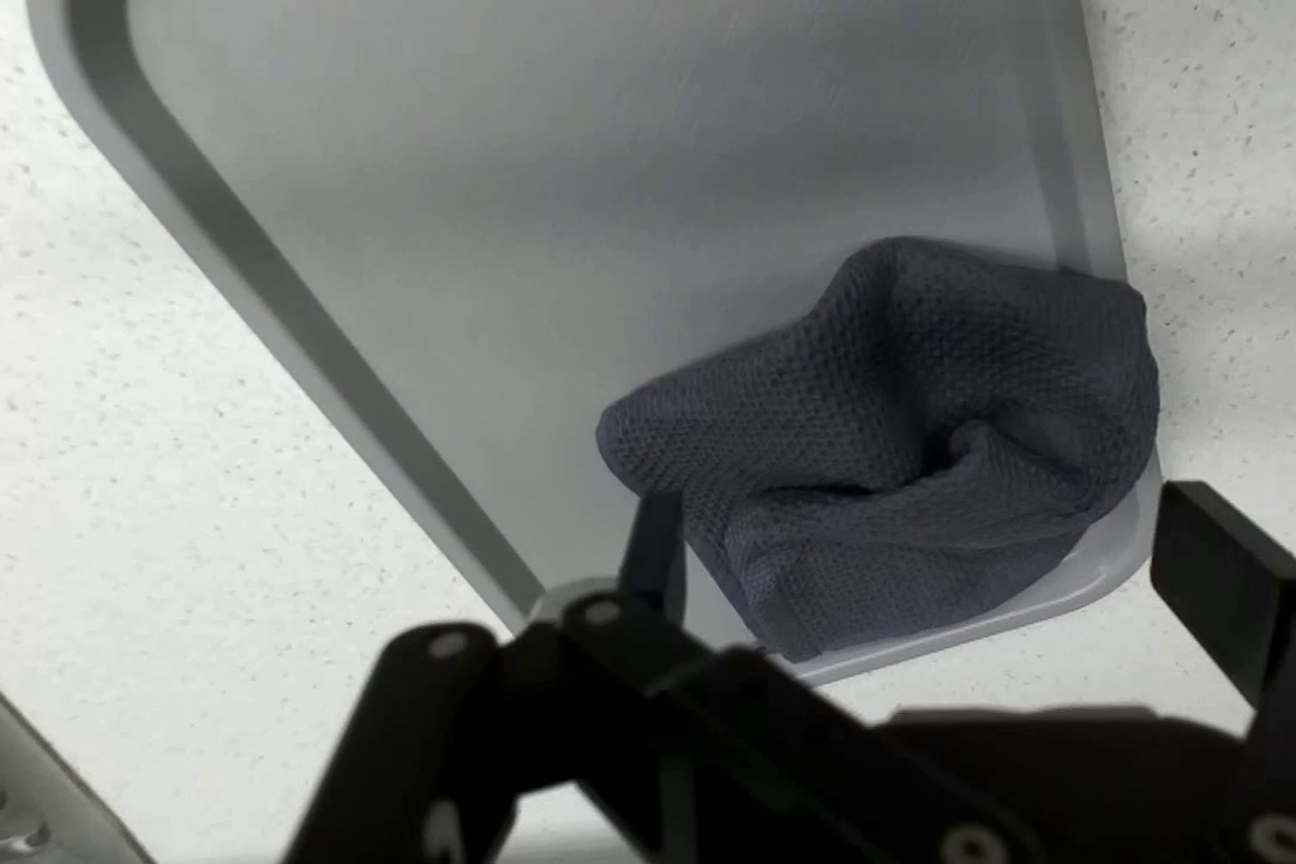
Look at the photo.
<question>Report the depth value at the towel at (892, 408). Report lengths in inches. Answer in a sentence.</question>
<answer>The distance from the camera to the towel at (892, 408) is 13.4 in.</answer>
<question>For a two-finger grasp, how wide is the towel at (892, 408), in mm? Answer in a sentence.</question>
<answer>In reality, the towel at (892, 408) is 209 mm wide.</answer>
